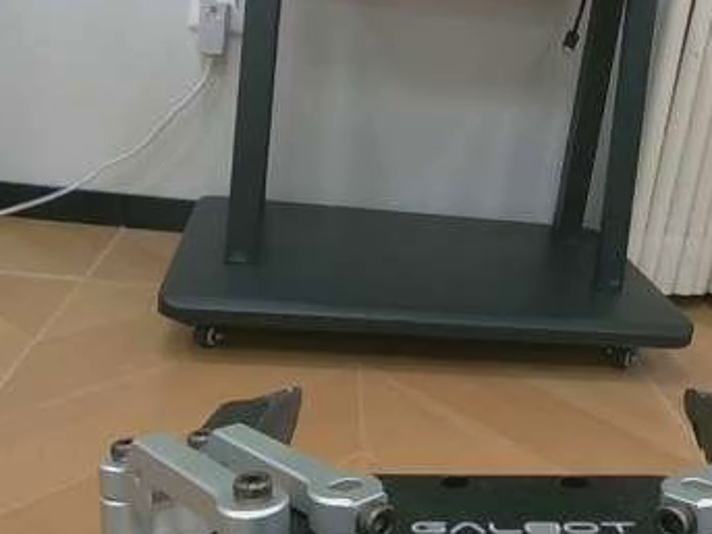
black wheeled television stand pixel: (424,277)
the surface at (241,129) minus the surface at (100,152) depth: -32 cm
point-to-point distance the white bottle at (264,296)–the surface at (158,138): not found
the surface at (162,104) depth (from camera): 137 cm
